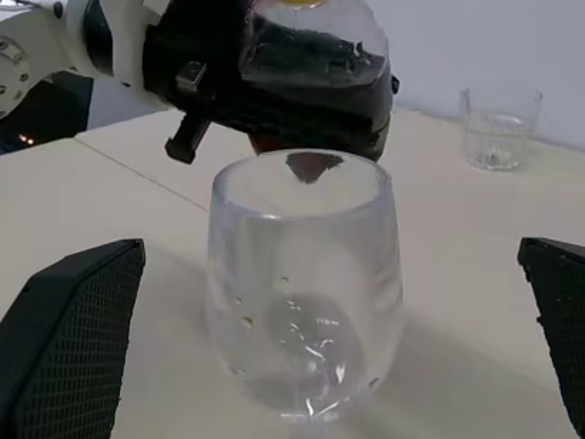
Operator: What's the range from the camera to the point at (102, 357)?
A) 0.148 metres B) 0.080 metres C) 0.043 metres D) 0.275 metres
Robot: B)
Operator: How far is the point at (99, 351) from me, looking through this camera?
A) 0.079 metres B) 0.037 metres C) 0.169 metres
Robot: A)
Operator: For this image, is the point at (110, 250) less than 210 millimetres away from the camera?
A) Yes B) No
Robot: A)
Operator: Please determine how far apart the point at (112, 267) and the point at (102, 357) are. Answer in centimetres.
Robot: 1.3 centimetres.
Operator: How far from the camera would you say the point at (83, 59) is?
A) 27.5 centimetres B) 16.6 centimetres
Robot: A)
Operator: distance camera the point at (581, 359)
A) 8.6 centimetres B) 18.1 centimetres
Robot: A)
